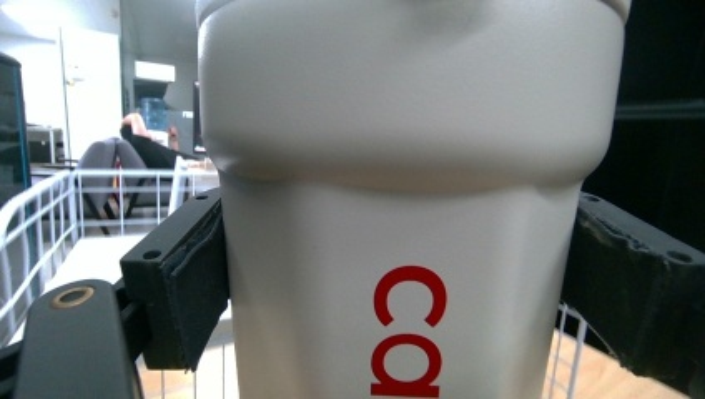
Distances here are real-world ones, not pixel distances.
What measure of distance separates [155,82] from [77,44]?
76.6 centimetres

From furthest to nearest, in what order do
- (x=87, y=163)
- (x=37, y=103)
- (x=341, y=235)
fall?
(x=37, y=103)
(x=87, y=163)
(x=341, y=235)

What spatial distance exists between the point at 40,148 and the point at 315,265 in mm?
4665

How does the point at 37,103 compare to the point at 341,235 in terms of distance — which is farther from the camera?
the point at 37,103

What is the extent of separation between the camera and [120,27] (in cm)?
369.4

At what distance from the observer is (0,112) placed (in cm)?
123.5

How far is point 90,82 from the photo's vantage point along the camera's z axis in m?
3.64

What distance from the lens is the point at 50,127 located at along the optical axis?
3556 mm

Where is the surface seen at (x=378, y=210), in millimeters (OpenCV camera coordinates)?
(4, 2, 61)

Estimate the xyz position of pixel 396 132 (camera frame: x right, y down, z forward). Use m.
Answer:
(0.007, -0.010, 0.056)

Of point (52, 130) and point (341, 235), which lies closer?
point (341, 235)

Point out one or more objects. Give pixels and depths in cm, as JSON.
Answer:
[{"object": "container", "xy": [408, 206], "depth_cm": 6.1}]

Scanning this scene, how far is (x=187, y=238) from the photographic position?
75 mm

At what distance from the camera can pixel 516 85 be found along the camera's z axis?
5.5 cm

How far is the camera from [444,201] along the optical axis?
0.06m

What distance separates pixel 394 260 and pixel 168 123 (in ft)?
14.24

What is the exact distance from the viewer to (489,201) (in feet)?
0.20

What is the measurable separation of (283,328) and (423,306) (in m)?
0.03
